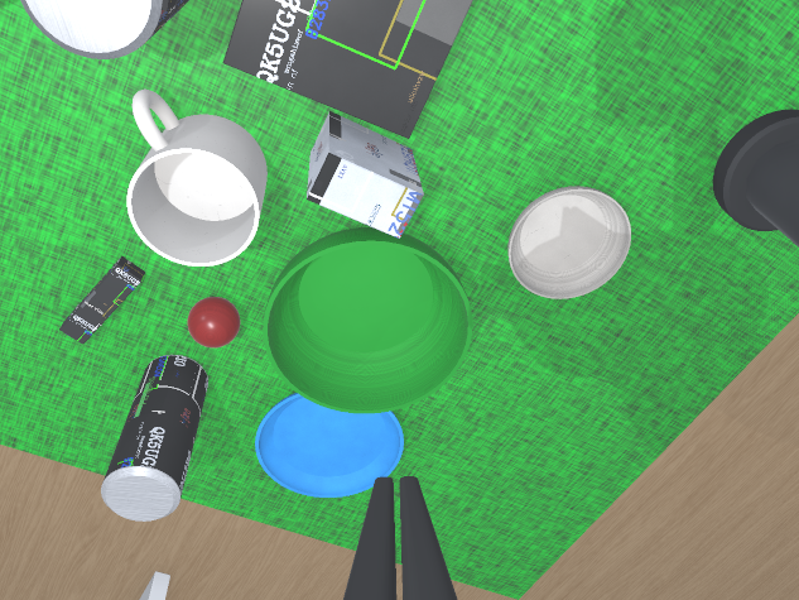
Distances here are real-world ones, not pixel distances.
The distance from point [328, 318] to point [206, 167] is 6.0 inches.
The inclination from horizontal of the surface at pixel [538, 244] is 0 degrees.
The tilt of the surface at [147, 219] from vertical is 0 degrees.
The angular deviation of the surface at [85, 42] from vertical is 90 degrees.
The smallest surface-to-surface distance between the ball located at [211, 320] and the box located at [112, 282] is 1.6 inches.
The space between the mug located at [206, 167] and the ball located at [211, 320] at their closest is 2.2 inches.
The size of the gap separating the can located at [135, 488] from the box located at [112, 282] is 2.0 inches.
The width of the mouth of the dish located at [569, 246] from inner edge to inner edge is 3.5 inches.
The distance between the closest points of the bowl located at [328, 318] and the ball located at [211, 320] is 1.1 inches.
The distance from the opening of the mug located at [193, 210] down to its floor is 2.5 inches.
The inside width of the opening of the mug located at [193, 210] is 3.0 inches.
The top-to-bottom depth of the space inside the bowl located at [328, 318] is 2.0 inches.
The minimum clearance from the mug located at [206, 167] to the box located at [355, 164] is 1.3 inches.
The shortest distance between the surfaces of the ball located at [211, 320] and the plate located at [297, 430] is 3.0 inches.
